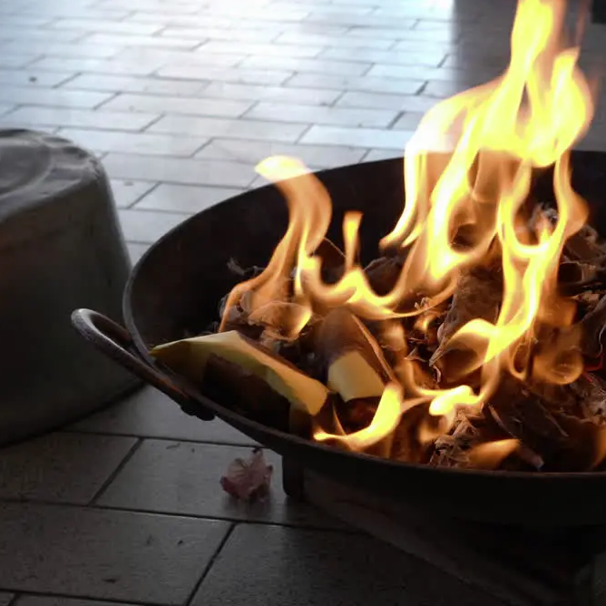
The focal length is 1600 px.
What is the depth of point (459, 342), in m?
1.011
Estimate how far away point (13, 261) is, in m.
1.170
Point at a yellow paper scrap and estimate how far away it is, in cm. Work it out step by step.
Pixel: (248, 361)
Endpoints: (154, 346), (379, 394)
Size in the image = sqrt((379 - 154)^2 + (394 - 346)^2) = 230 px
Actual size: about 13.9 cm
Distance from the camera = focal length * actual size / size in the image = 1600 * 13.9 / 230 = 96.7 cm
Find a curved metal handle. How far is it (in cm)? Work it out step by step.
Pixel: (129, 358)
Endpoints: (73, 311), (211, 419)
Size in the image = sqrt((211 - 73)^2 + (419 - 311)^2) = 175 px
Actual size: about 10.1 cm
Distance from the camera = focal length * actual size / size in the image = 1600 * 10.1 / 175 = 92.3 cm
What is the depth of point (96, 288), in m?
1.247
